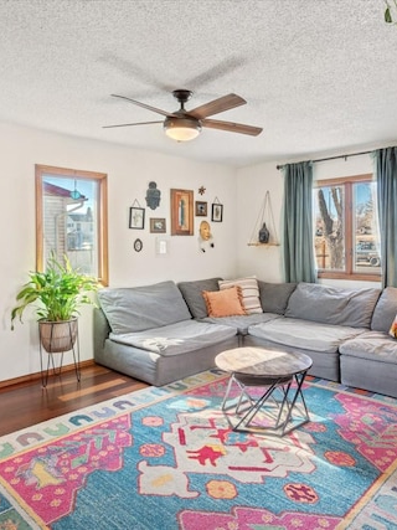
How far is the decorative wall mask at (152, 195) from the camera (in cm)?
509.2
